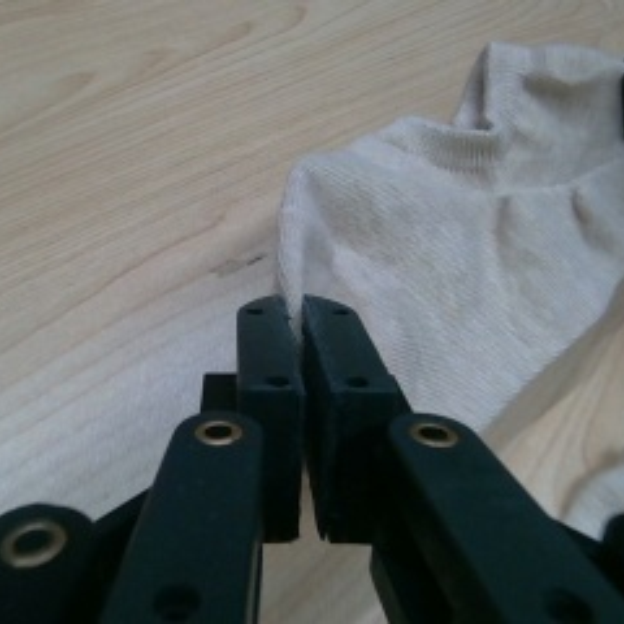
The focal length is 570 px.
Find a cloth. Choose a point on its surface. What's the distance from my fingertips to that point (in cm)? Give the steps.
Where the fingertips would meet: pixel (285, 349), depth ≈ 11.4 cm
Cloth: pixel (471, 227), depth ≈ 16.0 cm
Ahead = object depth - fingertip depth = 16.0 - 11.4 = 4.6 cm
Right of the fingertips ≈ 5.7 cm
Down from the fingertips ≈ -3.2 cm
Straight-line distance = √(ahead² + right² + down²) = √(4.6² + 5.7² + (-3.2)²) = 8.0 cm
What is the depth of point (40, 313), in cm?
16.2
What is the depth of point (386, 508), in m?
0.07
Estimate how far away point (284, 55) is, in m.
0.25
